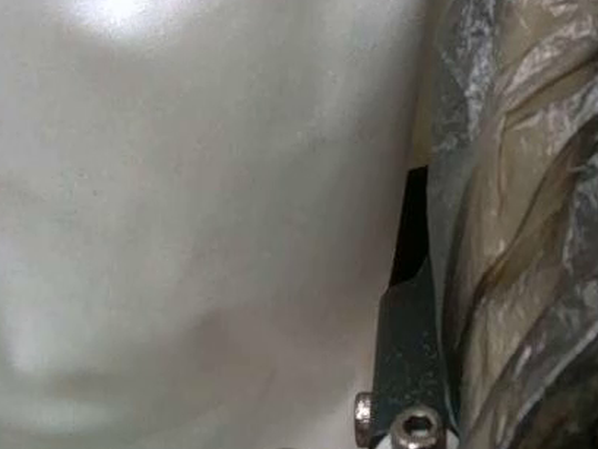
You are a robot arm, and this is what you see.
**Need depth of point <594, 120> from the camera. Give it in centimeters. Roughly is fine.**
Roughly 9 cm.

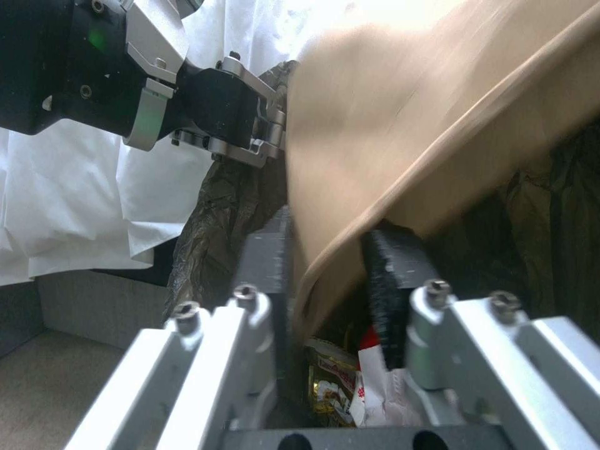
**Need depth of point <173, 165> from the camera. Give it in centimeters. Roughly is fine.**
Roughly 38 cm.

